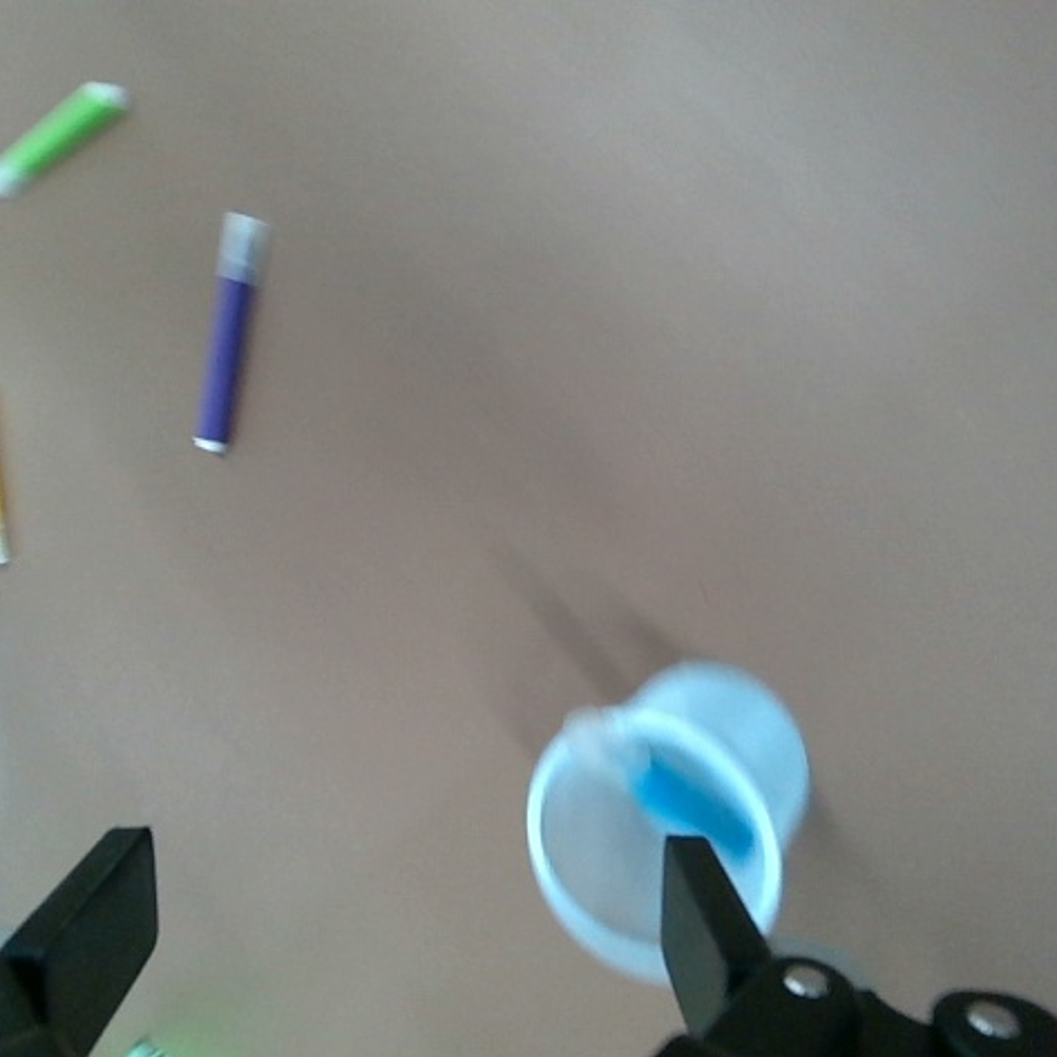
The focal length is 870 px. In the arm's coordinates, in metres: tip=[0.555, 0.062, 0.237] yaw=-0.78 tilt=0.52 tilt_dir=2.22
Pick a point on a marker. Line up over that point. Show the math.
Marker: at (242, 233)
Where the gripper would land: (718, 652)
Gap right in the image ~ -0.256 m
Gap up in the image ~ 0.216 m
Image right, in the arm's axes = (cos(yaw), sin(yaw)) = (cos(-0.78), sin(-0.78)) = (0.711, -0.703)
Image up, in the arm's axes = (-sin(yaw), cos(yaw)) = (0.703, 0.711)
Move = gap right * image right + gap up * image up = -0.256 * (0.711, -0.703) + 0.216 * (0.703, 0.711) = (-0.030, 0.334) m
New position = tip + move = (0.555, 0.062) + (-0.030, 0.334) = (0.525, 0.396) m
Length of the move = sqrt((-0.030)**2 + 0.334**2) = 0.335 m
Already lined up (within 0.02 m)? 0.335 >= 0.02, so no
